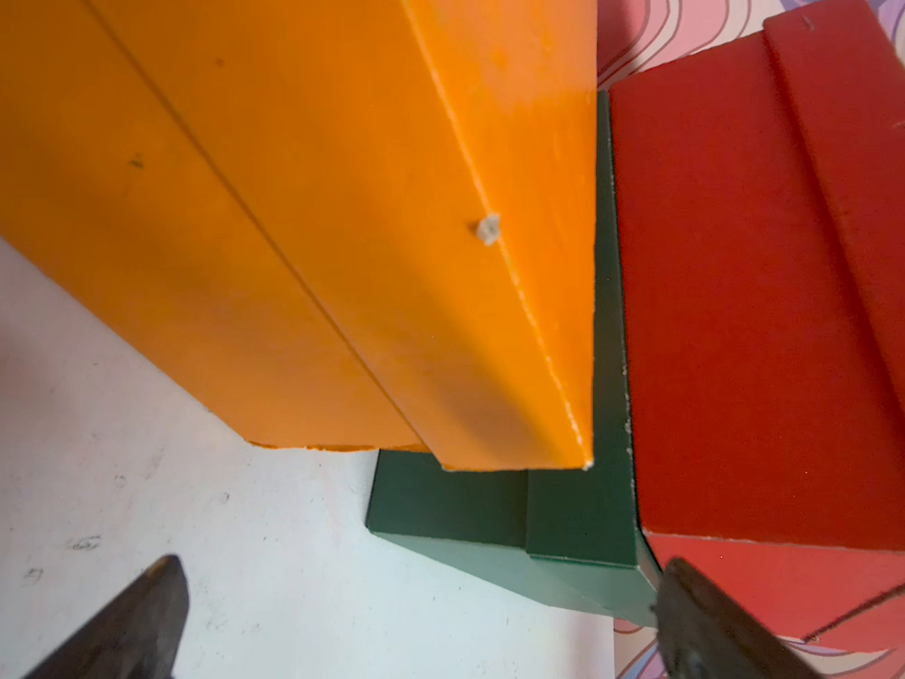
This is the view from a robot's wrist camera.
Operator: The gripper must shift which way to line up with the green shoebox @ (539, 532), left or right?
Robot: right
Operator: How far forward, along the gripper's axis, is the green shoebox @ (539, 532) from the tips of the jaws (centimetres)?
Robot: ~6.4 cm
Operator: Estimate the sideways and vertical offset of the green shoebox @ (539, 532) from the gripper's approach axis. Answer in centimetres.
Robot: right: 4.9 cm, down: 6.2 cm
